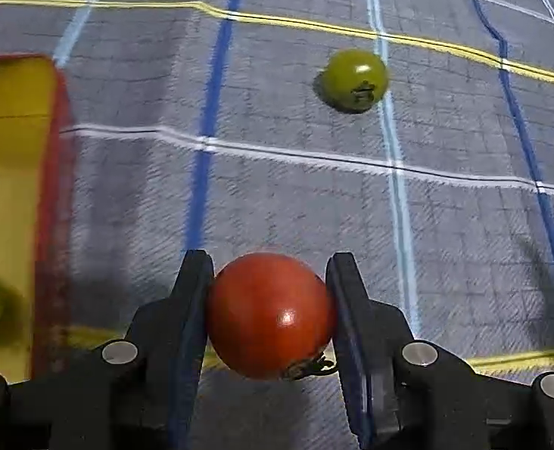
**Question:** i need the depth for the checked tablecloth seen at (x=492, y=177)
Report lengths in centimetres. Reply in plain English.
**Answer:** The range from the camera to the checked tablecloth seen at (x=492, y=177) is 26.0 centimeters.

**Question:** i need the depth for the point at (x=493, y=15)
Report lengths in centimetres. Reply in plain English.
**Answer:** The range from the camera to the point at (x=493, y=15) is 34.6 centimeters.

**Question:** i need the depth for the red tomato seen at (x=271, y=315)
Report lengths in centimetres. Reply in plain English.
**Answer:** The range from the camera to the red tomato seen at (x=271, y=315) is 9.7 centimeters.

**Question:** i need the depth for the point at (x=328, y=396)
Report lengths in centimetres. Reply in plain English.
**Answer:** The range from the camera to the point at (x=328, y=396) is 19.0 centimeters.

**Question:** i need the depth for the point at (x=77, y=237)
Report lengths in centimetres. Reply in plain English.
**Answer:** The range from the camera to the point at (x=77, y=237) is 20.3 centimeters.

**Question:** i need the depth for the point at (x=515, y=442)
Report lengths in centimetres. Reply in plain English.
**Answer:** The range from the camera to the point at (x=515, y=442) is 7.0 centimeters.

